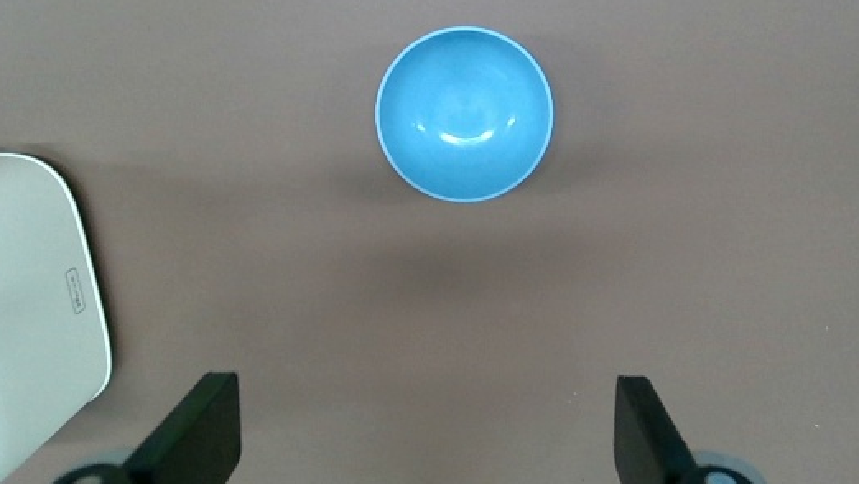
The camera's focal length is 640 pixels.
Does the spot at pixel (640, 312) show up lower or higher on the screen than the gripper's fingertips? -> In the picture, the spot at pixel (640, 312) appears higher than the gripper's fingertips.
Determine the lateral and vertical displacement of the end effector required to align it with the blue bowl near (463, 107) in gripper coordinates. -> It's 3 mm right and 64 mm up.
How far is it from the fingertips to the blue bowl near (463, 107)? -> The blue bowl near (463, 107) is 370 mm away.
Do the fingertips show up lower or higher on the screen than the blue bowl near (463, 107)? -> In the photo, the fingertips appear lower than the blue bowl near (463, 107).
